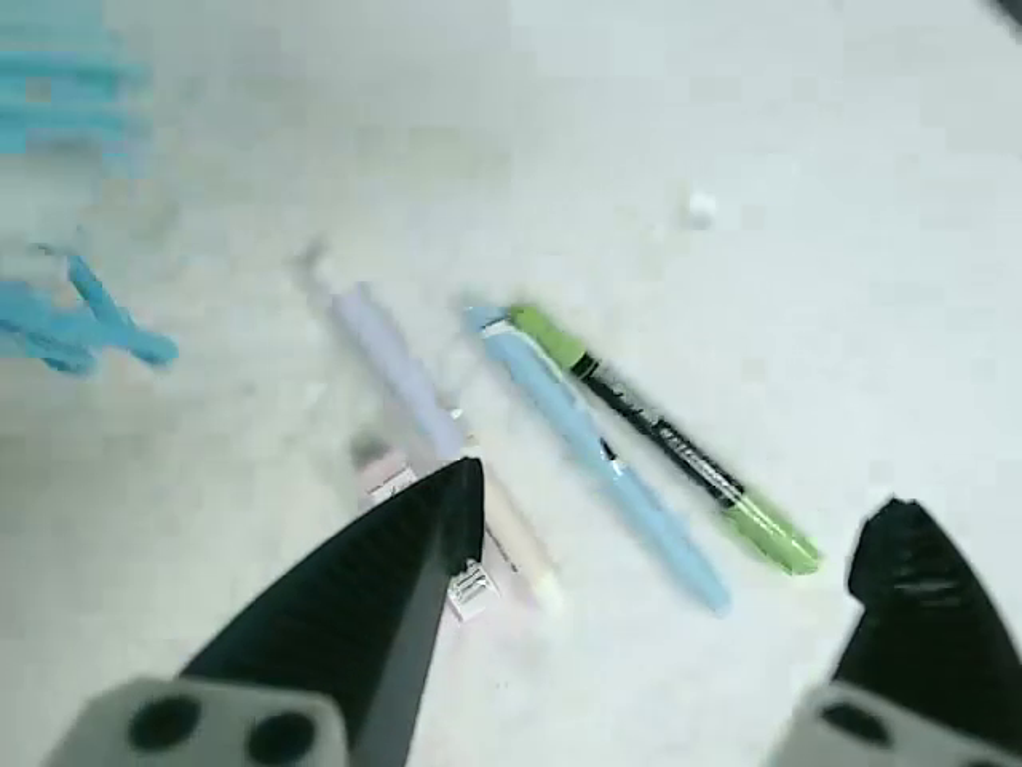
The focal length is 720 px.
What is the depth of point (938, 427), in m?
0.27
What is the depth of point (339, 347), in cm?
22.8
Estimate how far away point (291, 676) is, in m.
0.08
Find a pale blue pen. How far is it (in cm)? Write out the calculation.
Location: (661, 531)
Endpoints: (475, 304), (726, 608)
Span in the image = √((726 − 475)² + (608 − 304)²) = 394 px
Real span ≈ 13.6 cm
Distance from the camera = focal length × real span ÷ span in the image = 720 × 13.6 ÷ 394 = 24.9 cm
